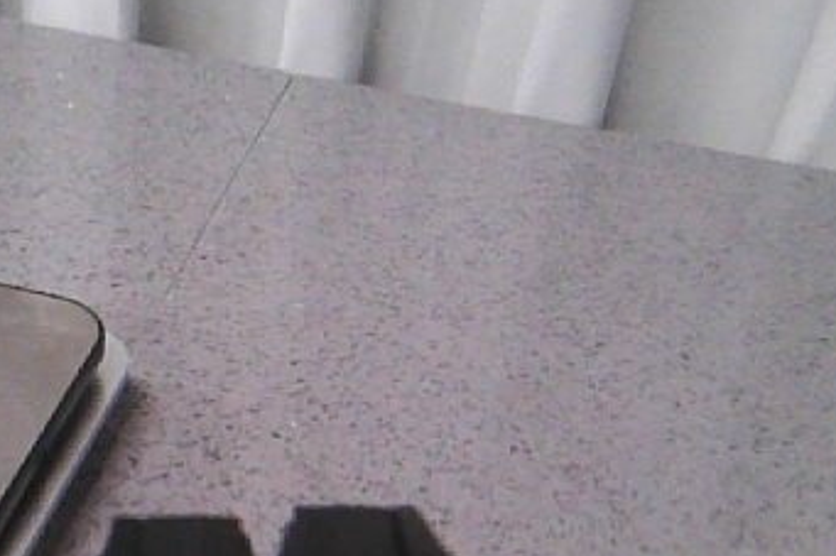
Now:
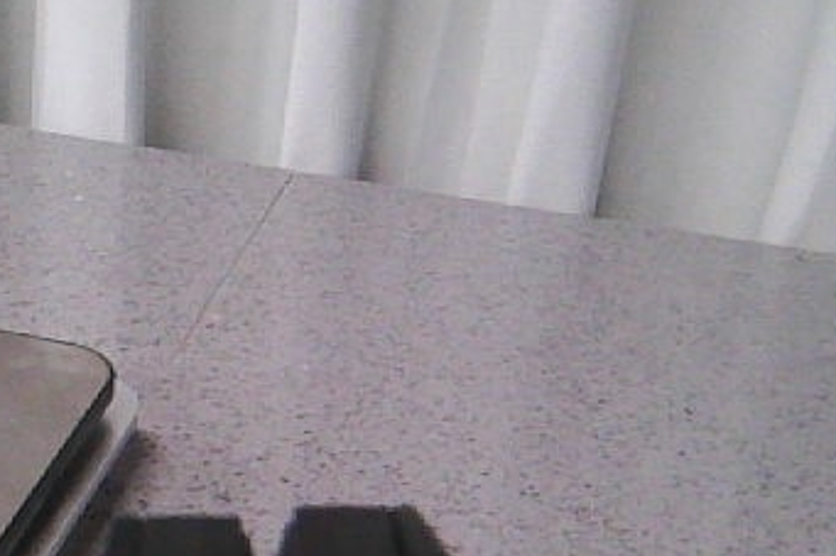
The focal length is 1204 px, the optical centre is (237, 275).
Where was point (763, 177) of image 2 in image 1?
[778, 91]
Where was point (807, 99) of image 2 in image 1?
[830, 11]
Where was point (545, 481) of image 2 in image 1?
[538, 435]
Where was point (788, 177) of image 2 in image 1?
[803, 92]
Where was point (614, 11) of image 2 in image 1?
out of view
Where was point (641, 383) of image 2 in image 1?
[639, 324]
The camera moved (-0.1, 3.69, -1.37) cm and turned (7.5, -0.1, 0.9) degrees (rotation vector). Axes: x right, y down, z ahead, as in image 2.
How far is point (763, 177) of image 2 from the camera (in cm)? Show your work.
Match in image 1: (778, 91)
Lens distortion: small
Without the rotation = (778, 91) rotated by (-7.5, 0.1, -0.9) degrees = (772, 242)
Disparity in y = 242 - 177 = 65 px
Pixels from centre = 242 - 275 = -33 px
Depth = (focal length · move down - pixels from centre · move ahead) / disparity = (1204 · 3.69 - (-33) · (-1.37)) / 65 = (4442.76 - 45.21) / 65 = 4397.55 / 65 = 67.7 cm
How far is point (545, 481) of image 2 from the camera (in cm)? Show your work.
Match in image 1: (538, 435)
Lens distortion: small
Without the rotation = (538, 435) rotated by (-7.5, 0.1, -0.9) degrees = (552, 594)
Disparity in y = 594 - 481 = 113 px
Pixels from centre = 594 - 275 = 319 px
Depth = (focal length · move down - pixels from centre · move ahead) / disparity = (1204 · 3.69 - 319 · (-1.37)) / 113 = (4442.76 - (-437.03)) / 113 = 4879.79 / 113 = 43.2 cm
